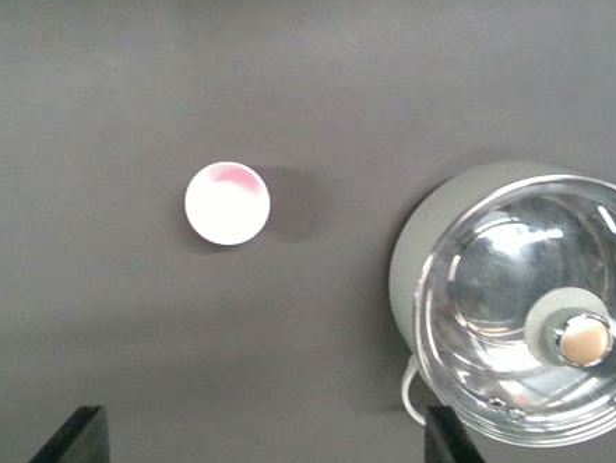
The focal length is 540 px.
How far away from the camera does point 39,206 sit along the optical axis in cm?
57.4

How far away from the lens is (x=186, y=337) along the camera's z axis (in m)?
0.608

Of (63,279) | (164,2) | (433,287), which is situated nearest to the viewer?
(433,287)

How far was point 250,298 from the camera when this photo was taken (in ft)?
1.974

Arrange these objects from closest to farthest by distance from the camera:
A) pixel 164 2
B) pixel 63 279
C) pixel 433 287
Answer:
pixel 433 287 < pixel 164 2 < pixel 63 279

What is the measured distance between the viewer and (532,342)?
44.2cm

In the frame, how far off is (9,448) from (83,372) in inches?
5.38

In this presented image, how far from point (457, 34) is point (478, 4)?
0.114ft

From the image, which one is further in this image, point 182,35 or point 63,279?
point 63,279

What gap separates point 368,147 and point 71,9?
1.097 feet

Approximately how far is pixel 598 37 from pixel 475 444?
1.546 ft

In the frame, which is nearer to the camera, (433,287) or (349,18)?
(433,287)

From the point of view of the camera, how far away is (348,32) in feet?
1.812

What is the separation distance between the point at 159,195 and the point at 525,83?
1.321 feet

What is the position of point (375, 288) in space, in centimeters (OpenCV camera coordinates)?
(7.4, 6.4, 60.4)

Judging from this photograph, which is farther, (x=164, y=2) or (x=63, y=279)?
(x=63, y=279)

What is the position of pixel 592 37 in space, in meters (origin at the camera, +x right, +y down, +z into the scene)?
(0.292, -0.200, 0.561)

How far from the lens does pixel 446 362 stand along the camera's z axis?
0.491 meters

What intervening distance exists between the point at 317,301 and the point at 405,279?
0.124 meters

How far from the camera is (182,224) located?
584 millimetres

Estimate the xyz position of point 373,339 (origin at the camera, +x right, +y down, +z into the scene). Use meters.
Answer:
(0.074, 0.122, 0.615)

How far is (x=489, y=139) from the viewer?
1.895ft

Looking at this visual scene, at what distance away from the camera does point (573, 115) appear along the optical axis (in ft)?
1.888
